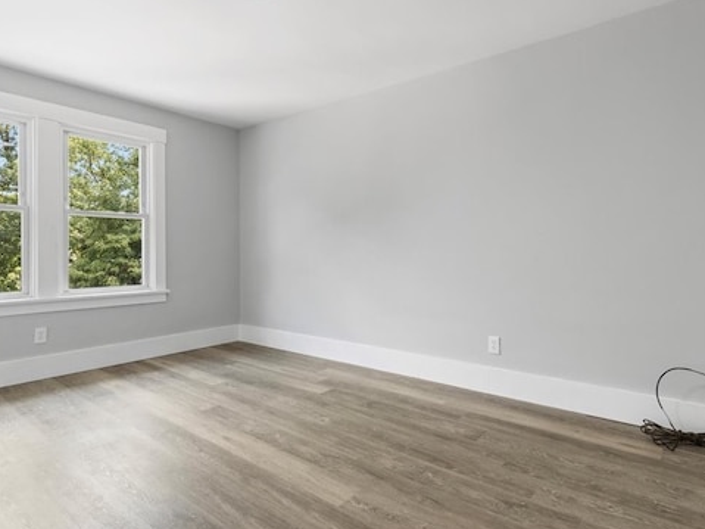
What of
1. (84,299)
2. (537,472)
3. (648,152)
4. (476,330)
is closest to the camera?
(537,472)

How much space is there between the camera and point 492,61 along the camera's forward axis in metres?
2.93

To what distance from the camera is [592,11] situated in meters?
2.36

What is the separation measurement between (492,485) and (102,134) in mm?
4157

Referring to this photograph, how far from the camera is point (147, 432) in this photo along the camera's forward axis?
2438 mm

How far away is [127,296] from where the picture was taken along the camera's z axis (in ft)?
12.9

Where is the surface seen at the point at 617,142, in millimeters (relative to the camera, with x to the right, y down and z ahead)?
(1634, -755, 2466)

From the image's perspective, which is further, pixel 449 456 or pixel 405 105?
pixel 405 105

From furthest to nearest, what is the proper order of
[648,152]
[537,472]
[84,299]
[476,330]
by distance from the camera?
[84,299], [476,330], [648,152], [537,472]

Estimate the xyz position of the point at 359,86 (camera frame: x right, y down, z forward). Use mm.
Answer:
(66, -1552, 3514)

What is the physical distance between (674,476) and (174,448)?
2.45m

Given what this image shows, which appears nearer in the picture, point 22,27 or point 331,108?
point 22,27

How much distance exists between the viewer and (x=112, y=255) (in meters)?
3.99

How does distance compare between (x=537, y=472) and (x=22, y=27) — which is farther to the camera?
(x=22, y=27)

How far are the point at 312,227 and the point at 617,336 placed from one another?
274 cm

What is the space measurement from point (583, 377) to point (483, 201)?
136 cm

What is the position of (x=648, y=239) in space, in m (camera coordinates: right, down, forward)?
(1.75, -0.15, 2.39)

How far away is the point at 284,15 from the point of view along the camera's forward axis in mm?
2450

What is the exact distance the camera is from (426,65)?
122 inches

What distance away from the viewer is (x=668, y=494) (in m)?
1.76

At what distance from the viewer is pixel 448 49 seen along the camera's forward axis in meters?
2.85

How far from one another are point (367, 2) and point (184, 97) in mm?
2255

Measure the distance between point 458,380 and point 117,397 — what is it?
8.22 ft
